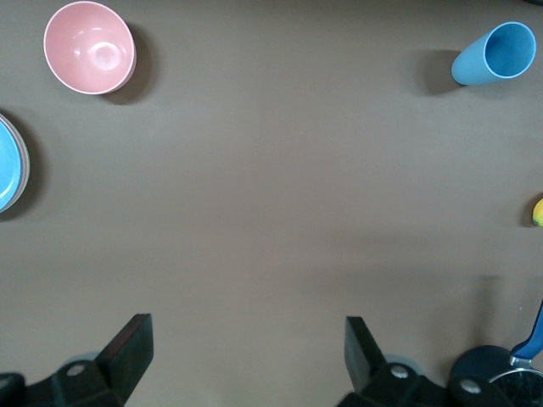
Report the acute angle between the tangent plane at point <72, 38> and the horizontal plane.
45°.

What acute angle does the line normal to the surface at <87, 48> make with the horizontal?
68°.

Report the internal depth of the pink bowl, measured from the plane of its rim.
0.042 m.

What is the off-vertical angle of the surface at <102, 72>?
80°.

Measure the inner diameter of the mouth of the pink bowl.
0.127 m.

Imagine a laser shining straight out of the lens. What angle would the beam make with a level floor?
81°.

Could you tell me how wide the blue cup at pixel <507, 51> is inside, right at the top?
0.072 m.

